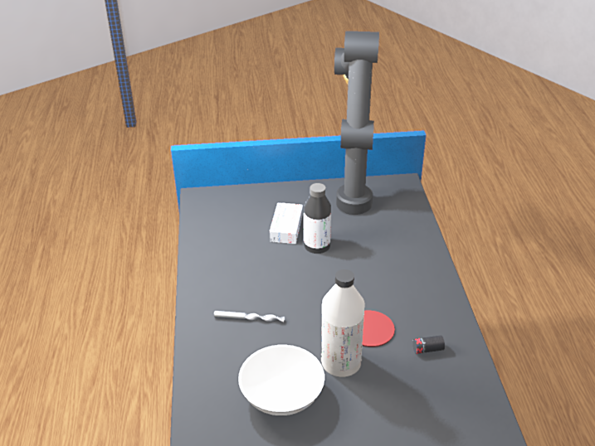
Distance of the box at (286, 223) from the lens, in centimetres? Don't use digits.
One hundred fifty-seven centimetres.

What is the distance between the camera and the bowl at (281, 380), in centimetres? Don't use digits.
One hundred twenty-seven centimetres.

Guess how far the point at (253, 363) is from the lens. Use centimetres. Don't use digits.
One hundred twenty-six centimetres.

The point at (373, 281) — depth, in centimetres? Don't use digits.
One hundred forty-seven centimetres.

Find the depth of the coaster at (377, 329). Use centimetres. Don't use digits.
One hundred thirty-six centimetres.

